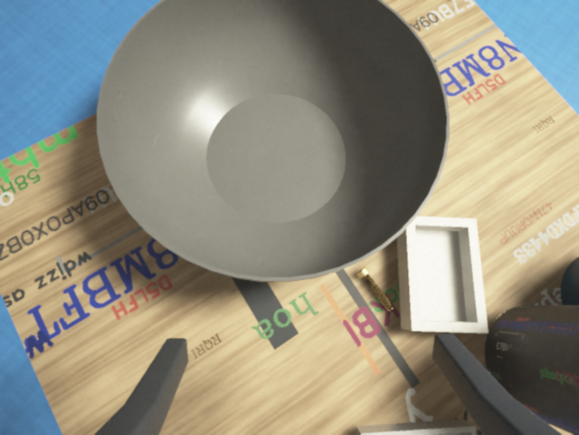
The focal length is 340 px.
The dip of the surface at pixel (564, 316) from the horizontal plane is 90°.
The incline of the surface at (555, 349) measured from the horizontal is 90°.
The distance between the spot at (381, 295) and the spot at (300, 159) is 121 mm.
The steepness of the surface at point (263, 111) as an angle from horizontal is 0°.
